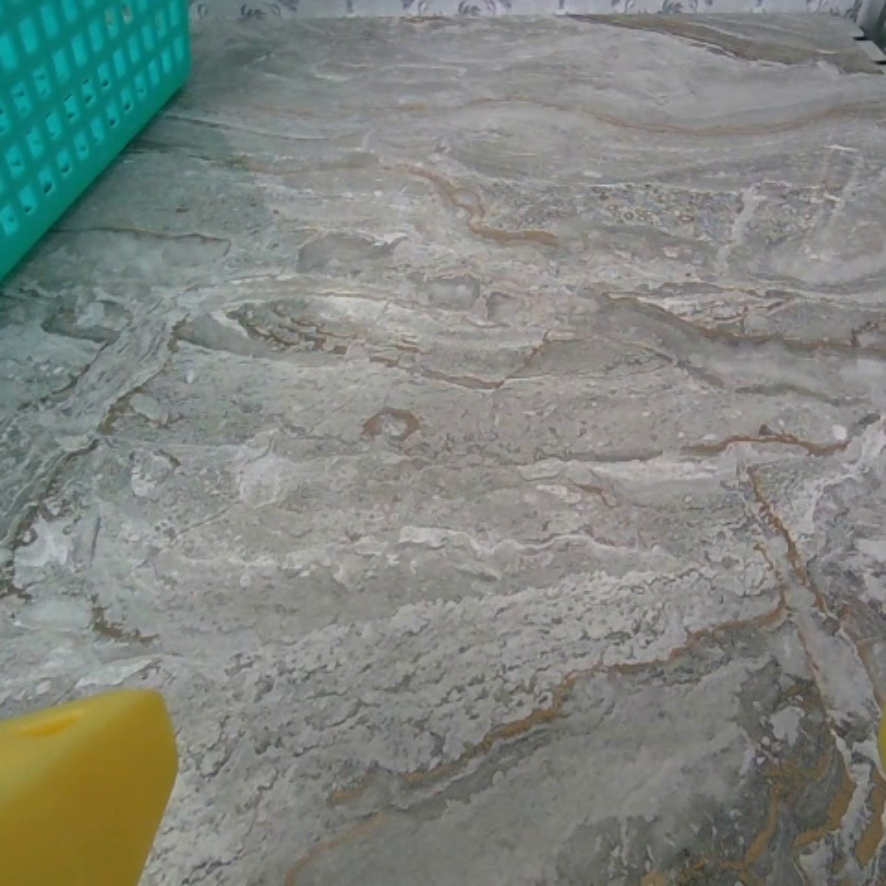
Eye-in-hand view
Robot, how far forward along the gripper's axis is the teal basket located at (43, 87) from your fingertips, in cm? I'd say 16.9 centimetres.
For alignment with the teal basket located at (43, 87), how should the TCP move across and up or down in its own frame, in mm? Aligning the claw with the teal basket located at (43, 87) in the end effector's frame takes 142 millimetres left and 77 millimetres up.
